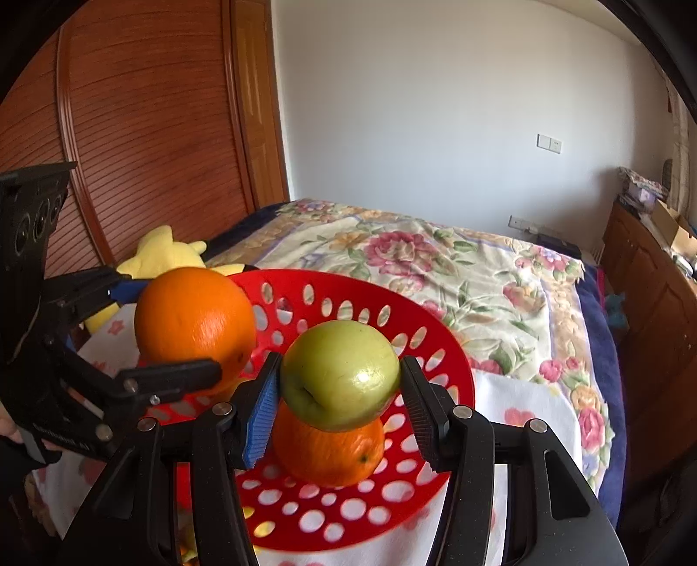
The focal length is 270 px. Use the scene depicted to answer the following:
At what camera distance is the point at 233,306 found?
5.52 inches

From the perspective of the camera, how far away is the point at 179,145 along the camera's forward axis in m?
0.731

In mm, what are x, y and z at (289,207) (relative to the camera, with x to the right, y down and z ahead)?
(-254, -392, 1240)

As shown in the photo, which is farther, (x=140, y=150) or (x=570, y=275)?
(x=570, y=275)

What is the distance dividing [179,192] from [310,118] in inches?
53.68

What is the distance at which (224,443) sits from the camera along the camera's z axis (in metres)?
0.062

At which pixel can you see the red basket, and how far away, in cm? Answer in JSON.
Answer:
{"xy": [435, 340], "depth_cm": 19.0}

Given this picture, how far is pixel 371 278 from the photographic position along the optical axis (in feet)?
2.744

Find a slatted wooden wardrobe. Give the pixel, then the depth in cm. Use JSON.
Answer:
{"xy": [144, 144], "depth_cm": 60.4}

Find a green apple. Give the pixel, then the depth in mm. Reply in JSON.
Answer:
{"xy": [340, 374], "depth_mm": 90}

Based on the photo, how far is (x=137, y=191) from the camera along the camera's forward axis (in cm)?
64.9

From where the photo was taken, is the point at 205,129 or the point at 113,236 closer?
the point at 113,236

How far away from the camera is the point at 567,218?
4.230 feet

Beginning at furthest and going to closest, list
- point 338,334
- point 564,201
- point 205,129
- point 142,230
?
1. point 564,201
2. point 205,129
3. point 142,230
4. point 338,334

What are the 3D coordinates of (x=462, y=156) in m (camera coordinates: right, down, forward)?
(0.779, -0.854, 1.453)

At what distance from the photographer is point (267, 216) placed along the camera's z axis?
1159 millimetres

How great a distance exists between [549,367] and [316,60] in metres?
2.151

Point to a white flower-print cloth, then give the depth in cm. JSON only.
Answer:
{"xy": [522, 405], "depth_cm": 21.4}

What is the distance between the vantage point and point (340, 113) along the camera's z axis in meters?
1.620

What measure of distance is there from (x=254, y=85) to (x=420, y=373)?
211.7 cm

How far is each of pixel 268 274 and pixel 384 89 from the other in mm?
1748
